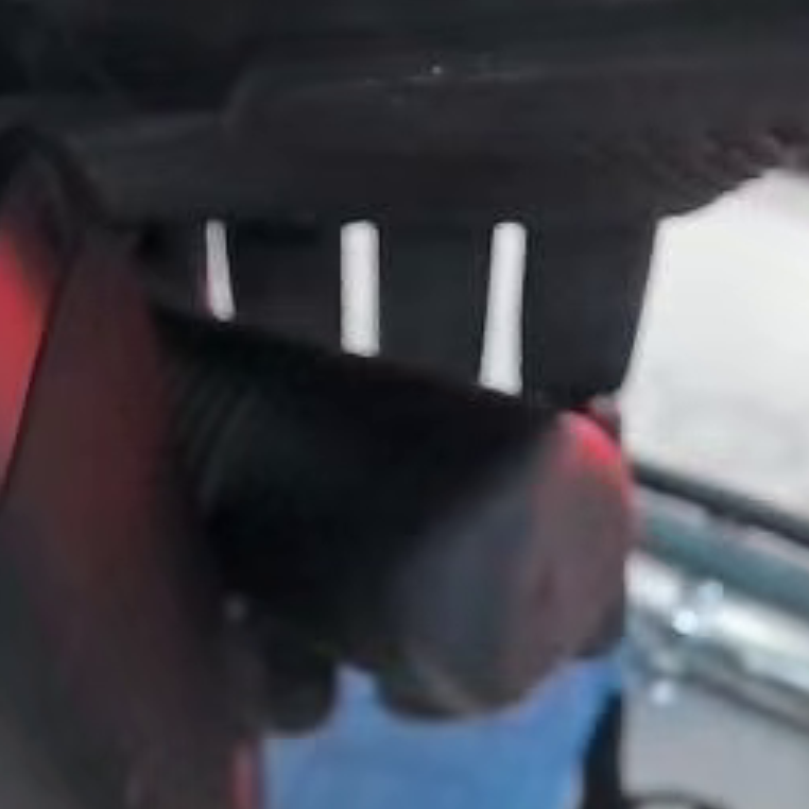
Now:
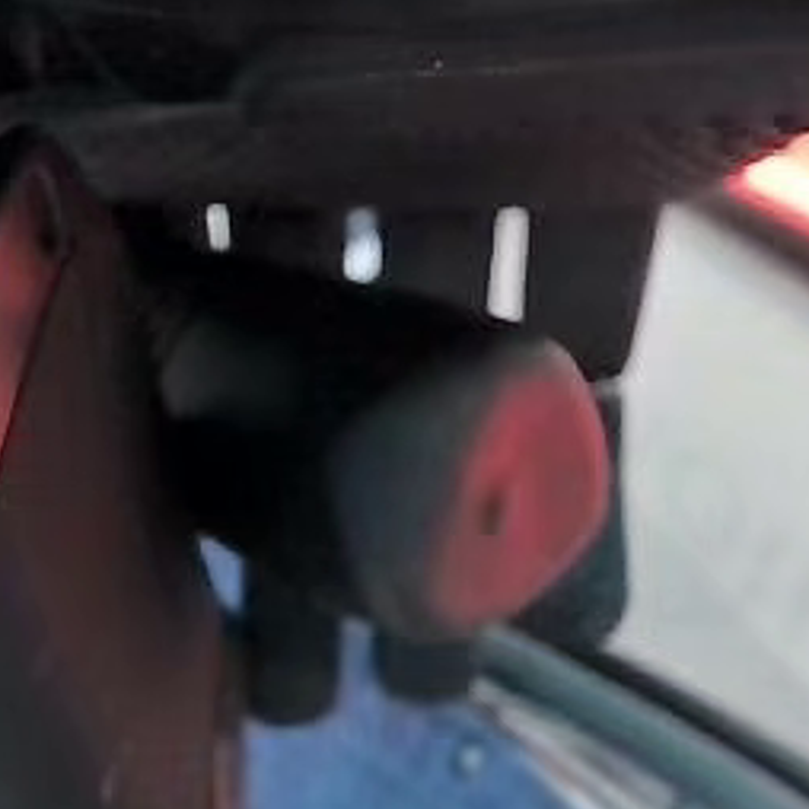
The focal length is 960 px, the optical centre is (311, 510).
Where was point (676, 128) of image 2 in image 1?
on the gripper
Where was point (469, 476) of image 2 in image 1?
moved
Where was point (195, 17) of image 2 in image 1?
on the gripper
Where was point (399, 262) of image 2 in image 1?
on the gripper
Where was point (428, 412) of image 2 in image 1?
moved
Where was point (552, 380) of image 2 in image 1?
moved
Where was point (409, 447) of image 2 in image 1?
moved
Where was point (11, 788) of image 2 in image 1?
on the gripper
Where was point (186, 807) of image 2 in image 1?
on the gripper
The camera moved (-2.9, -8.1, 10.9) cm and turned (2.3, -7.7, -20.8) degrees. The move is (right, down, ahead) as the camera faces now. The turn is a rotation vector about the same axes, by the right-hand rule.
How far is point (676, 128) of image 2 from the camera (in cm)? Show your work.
In image 1: it moves with the camera, so can't triangulate
Depth ≈ 6.3 cm
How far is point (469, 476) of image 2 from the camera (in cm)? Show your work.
In image 1: it moved, so can't triangulate
Depth ≈ 8.6 cm
